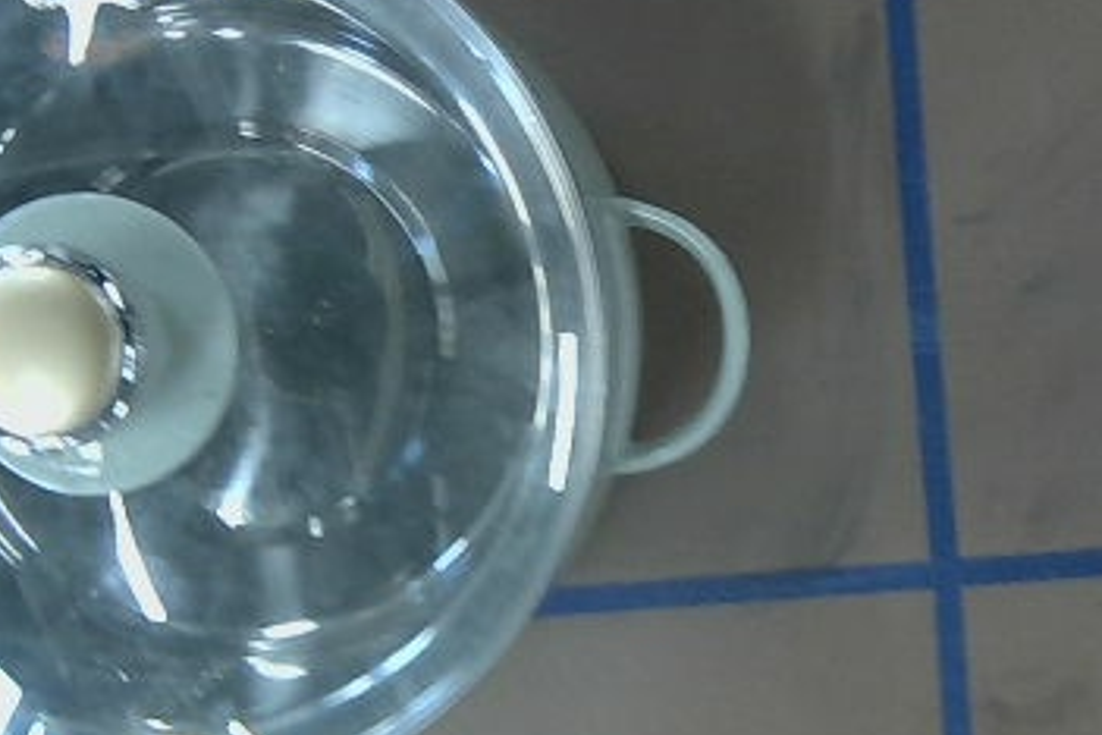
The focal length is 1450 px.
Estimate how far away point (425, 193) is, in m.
0.390
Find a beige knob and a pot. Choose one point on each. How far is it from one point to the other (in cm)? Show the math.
Beige knob: pixel (36, 340), depth ≈ 32.4 cm
Pot: pixel (155, 290), depth ≈ 34.8 cm
Difference in the image plane ≈ 2.2 cm
Depth difference = 34.8 - 32.4 = 2.4 cm
Straight-line distance = √(difference in the image plane² + depth difference²) = √(2.2² + 2.4²) = 3.3 cm
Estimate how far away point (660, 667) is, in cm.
51.1
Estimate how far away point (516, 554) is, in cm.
37.8
